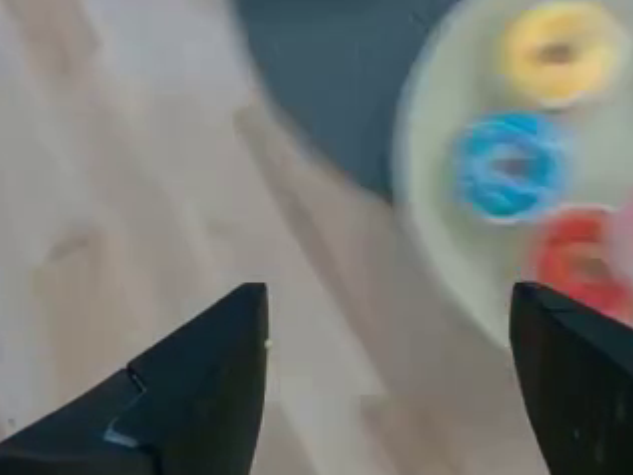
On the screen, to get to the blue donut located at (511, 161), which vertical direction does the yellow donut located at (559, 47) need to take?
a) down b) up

a

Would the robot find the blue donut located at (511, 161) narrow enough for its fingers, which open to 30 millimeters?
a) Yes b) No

b

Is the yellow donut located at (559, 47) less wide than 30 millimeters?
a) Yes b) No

b

